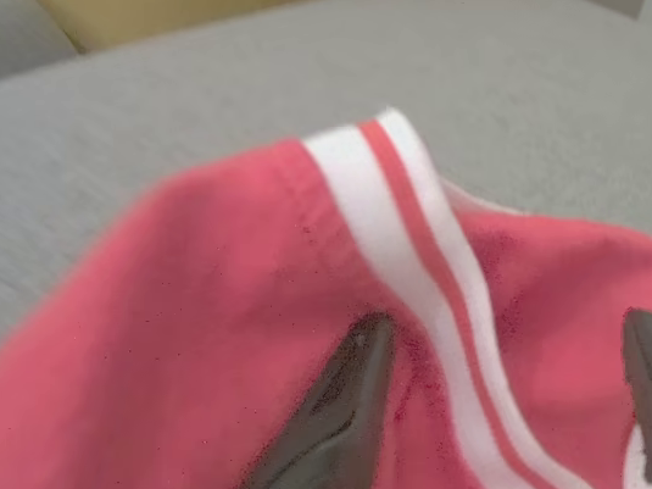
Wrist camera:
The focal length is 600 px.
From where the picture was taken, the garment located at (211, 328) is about 9.3 cm away.
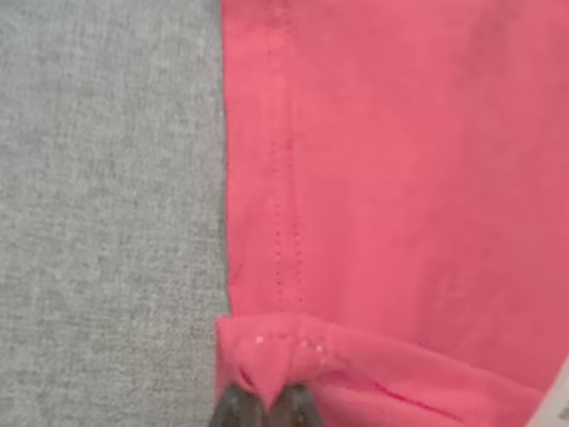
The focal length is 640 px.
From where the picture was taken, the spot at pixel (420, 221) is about 15.7 cm away.
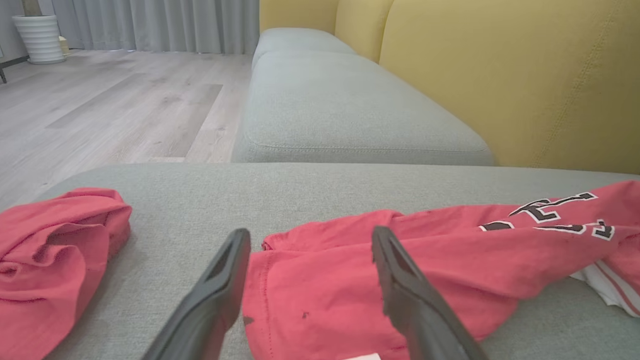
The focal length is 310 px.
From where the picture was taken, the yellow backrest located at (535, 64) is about 65.5 cm away.
